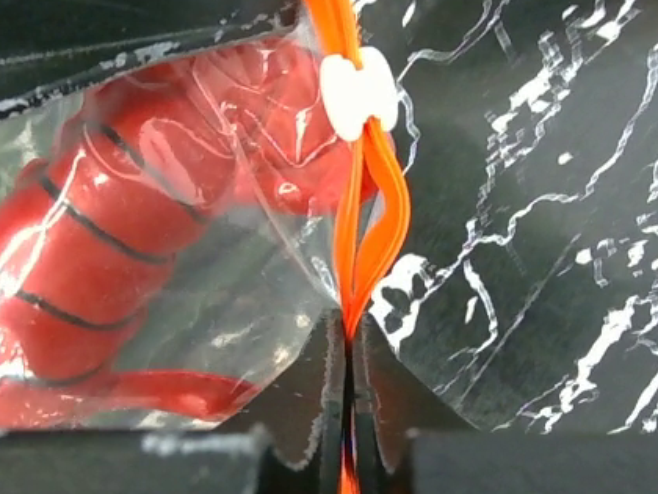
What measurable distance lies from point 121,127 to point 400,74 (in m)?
0.186

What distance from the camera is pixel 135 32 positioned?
101 mm

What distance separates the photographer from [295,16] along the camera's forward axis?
0.366ft

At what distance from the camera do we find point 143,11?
0.324 ft

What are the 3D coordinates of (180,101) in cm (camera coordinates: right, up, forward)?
(-3.0, 2.9, 12.4)

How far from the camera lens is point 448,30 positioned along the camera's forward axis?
29.0 centimetres

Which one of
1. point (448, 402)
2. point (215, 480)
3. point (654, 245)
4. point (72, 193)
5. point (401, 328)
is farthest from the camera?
point (654, 245)

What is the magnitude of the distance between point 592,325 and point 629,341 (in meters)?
0.022

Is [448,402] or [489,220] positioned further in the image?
[489,220]

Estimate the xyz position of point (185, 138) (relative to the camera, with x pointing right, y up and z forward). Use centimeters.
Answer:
(-2.9, 2.2, 12.8)

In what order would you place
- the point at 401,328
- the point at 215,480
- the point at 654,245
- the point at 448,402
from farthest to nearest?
the point at 654,245
the point at 401,328
the point at 448,402
the point at 215,480

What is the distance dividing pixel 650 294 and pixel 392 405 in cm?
25.8

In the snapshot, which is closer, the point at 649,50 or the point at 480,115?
the point at 480,115

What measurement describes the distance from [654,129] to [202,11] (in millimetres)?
279

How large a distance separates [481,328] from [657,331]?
3.76 inches

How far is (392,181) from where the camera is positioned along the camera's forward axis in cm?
12.0

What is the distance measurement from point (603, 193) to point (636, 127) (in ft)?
0.134

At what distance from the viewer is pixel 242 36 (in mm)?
110

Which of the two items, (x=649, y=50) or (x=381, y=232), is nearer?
(x=381, y=232)

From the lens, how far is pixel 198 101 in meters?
0.125

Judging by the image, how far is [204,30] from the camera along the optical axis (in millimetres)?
106

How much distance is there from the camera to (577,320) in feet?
0.953

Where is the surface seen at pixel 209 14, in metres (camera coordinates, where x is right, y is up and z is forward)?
(-0.020, 0.039, 0.104)
